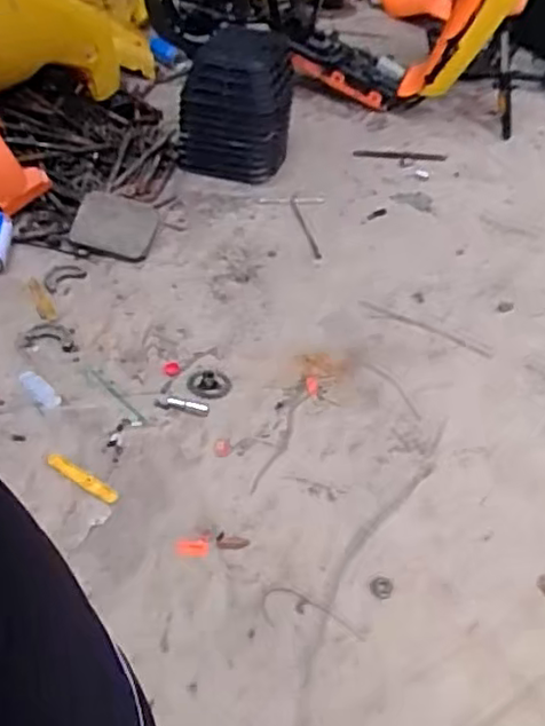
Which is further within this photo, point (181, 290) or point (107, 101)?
point (107, 101)

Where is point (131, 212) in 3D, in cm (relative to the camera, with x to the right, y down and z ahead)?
(-32.6, -34.5, 169.0)

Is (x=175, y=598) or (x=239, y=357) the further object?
(x=239, y=357)

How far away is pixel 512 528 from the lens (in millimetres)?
1241

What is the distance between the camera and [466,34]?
2.16 metres

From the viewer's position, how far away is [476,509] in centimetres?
126.4

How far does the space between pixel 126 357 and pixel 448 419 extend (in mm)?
644

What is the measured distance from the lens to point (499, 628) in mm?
1105

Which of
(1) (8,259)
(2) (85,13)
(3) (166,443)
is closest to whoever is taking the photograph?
(3) (166,443)

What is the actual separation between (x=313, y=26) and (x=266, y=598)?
1.96m

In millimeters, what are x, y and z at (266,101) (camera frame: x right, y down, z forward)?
(-17, -664, 1904)

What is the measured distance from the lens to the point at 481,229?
6.497ft

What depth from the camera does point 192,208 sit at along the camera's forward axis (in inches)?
74.13

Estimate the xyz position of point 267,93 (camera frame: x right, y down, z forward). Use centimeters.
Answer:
(-1.4, -68.1, 189.5)

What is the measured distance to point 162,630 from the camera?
41.23 inches

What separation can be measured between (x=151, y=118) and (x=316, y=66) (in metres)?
0.62

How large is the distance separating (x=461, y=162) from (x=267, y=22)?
766 mm

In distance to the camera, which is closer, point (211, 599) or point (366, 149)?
point (211, 599)

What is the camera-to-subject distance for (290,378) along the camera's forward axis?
1448 millimetres

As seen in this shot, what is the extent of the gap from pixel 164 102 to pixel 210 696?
5.898ft

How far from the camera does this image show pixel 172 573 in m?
1.12

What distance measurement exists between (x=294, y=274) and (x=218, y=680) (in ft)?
3.26

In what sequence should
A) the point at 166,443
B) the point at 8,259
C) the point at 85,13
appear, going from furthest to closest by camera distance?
the point at 85,13 > the point at 8,259 > the point at 166,443
